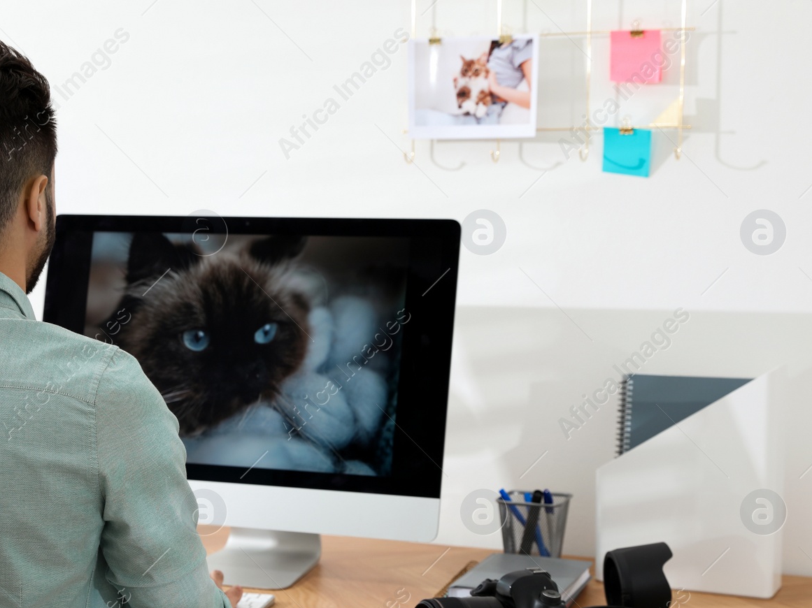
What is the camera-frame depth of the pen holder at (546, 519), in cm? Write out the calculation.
Opposite edges: (496, 499), (570, 499)
Actual span across the view ≈ 11.6 cm
Span in pixels = 570 - 496 = 74 px
Focal length ≈ 880 px
Distance = focal length * actual span / span in pixels = 880 * 11.6 / 74 = 137.9 cm
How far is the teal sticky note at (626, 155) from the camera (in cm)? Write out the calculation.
Opposite edges: (632, 128), (632, 175)
Actual span across the view ≈ 7.6 cm
Span in pixels = 175 - 128 = 47 px
Distance = focal length * actual span / span in pixels = 880 * 7.6 / 47 = 142.3 cm
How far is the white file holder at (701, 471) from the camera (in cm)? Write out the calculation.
Opposite edges: (765, 373), (765, 597)
Actual span across the view ≈ 31.7 cm
Span in pixels = 597 - 373 = 224 px
Distance = focal length * actual span / span in pixels = 880 * 31.7 / 224 = 124.5 cm
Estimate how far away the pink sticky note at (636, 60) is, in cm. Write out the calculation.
Opposite edges: (637, 30), (637, 83)
Actual span across the view ≈ 8.6 cm
Span in pixels = 83 - 30 = 53 px
Distance = focal length * actual span / span in pixels = 880 * 8.6 / 53 = 142.8 cm
